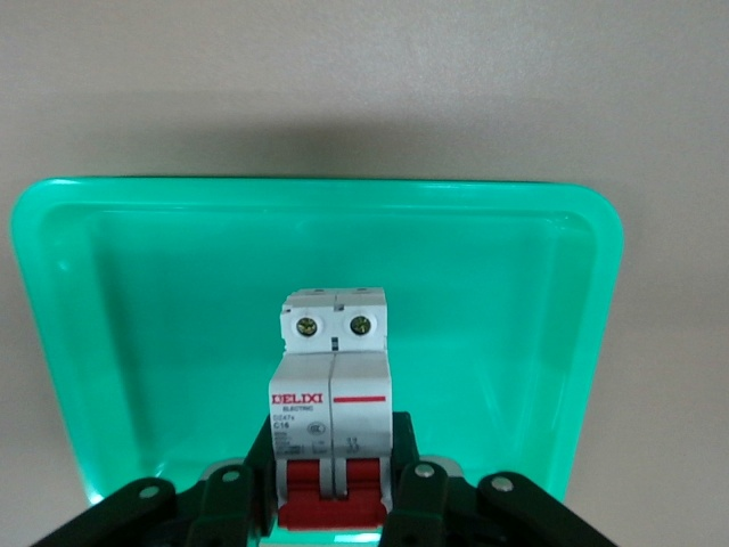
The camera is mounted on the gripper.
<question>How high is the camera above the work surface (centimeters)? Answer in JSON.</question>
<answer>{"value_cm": 25.4}</answer>
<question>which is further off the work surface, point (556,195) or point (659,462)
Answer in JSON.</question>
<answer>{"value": "point (556,195)"}</answer>
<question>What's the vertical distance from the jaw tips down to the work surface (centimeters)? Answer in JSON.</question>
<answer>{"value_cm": 12.4}</answer>
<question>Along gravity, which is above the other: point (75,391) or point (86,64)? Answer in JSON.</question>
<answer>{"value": "point (75,391)"}</answer>
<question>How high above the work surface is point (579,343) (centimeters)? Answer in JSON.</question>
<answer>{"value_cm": 3.0}</answer>
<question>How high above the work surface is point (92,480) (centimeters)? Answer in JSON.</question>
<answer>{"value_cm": 2.8}</answer>
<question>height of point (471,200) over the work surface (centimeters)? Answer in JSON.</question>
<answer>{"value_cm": 2.7}</answer>
